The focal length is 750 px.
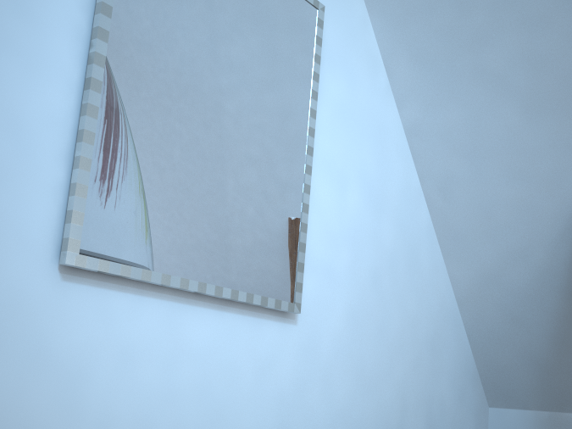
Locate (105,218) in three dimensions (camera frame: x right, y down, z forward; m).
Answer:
(-0.48, 0.01, 2.04)

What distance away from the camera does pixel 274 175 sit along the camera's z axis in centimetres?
261

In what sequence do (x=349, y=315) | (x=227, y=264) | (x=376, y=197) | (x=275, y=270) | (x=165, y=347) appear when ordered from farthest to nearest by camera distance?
(x=376, y=197) > (x=349, y=315) > (x=275, y=270) > (x=227, y=264) > (x=165, y=347)

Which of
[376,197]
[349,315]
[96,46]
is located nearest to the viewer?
[96,46]

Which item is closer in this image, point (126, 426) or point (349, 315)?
point (126, 426)

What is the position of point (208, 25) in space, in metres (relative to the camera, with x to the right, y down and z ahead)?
(-0.24, -0.59, 2.42)

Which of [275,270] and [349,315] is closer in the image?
[275,270]

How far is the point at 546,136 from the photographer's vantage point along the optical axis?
3.05 metres

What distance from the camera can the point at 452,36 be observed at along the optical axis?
10.1 ft

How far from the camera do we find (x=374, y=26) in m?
3.25

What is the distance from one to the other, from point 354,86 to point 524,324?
1.42m

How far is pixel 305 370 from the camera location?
8.86 feet

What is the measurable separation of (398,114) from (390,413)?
131 centimetres

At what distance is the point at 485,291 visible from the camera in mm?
3562

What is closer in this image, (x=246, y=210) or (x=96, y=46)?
(x=96, y=46)

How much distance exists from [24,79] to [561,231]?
7.46 ft

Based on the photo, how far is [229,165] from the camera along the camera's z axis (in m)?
2.43

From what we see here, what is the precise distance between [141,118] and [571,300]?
85.2 inches

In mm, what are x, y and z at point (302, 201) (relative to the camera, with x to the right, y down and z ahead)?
(62, -47, 2716)

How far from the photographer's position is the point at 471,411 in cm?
373

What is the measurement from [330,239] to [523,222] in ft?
3.18

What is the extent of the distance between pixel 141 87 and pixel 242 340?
86 centimetres

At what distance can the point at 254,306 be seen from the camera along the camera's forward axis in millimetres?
2518
